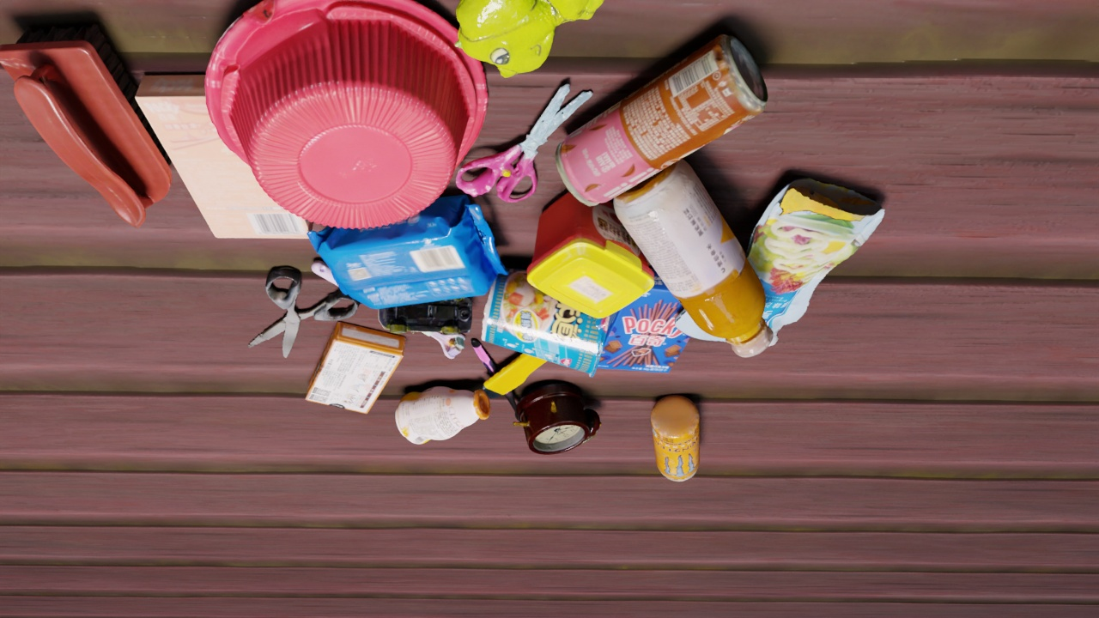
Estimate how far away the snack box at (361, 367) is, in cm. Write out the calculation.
Opposite edges: (367, 327), (345, 409)
Actual span ≈ 9.5 cm
Apparent span = √((367 − 345)² + (409 − 327)²) = 85 px
Focal length ≈ 790 px
Distance = focal length × actual span / apparent span = 790 × 9.5 / 85 = 88.3 cm
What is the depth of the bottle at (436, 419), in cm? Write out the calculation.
Opposite edges: (395, 422), (490, 404)
Actual span ≈ 11.3 cm
Apparent span = √((490 − 395)² + (422 − 404)²) = 97 px
Distance = focal length × actual span / apparent span = 790 × 11.3 / 97 = 92.0 cm
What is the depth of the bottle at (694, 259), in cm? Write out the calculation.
Opposite edges: (646, 180), (761, 352)
Actual span ≈ 16.9 cm
Apparent span = √((761 − 646)² + (352 − 180)²) = 207 px
Distance = focal length × actual span / apparent span = 790 × 16.9 / 207 = 64.5 cm
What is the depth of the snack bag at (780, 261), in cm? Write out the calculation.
Opposite edges: (848, 188), (717, 341)
Actual span ≈ 17.9 cm
Apparent span = √((848 − 717)² + (341 − 188)²) = 201 px
Distance = focal length × actual span / apparent span = 790 × 17.9 / 201 = 70.4 cm
